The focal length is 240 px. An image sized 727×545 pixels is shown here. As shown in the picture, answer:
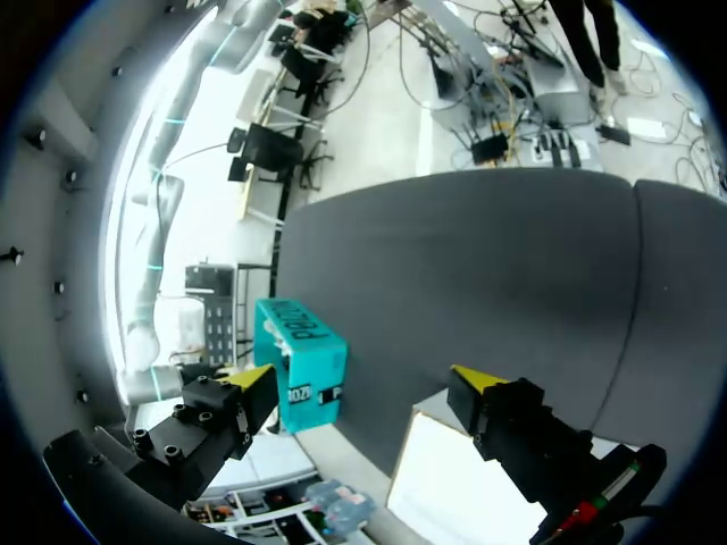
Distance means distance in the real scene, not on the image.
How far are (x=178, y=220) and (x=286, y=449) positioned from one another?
3.344 metres

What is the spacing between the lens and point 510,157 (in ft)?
2.664

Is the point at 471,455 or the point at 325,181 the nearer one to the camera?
the point at 471,455

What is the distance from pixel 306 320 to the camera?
0.709m

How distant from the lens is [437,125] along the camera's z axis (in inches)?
50.58

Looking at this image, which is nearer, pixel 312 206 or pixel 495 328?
pixel 495 328

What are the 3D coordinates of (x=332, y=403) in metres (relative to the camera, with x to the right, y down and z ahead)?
(-0.095, 0.356, 0.619)

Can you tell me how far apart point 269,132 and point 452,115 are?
6.052ft

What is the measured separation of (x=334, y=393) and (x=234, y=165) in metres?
2.922

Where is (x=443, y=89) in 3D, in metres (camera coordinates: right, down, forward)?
(0.374, -0.911, 0.834)

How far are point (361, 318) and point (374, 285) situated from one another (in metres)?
0.090

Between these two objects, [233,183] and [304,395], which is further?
[233,183]

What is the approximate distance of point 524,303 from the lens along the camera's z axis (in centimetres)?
28.4

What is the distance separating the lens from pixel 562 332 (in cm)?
23.4

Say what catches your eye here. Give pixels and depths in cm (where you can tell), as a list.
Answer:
- teal shoebox (302, 361): 53.0 cm
- white box (454, 484)

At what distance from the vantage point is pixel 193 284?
7.400ft

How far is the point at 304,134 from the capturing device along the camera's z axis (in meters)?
3.033

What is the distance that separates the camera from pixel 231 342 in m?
2.631
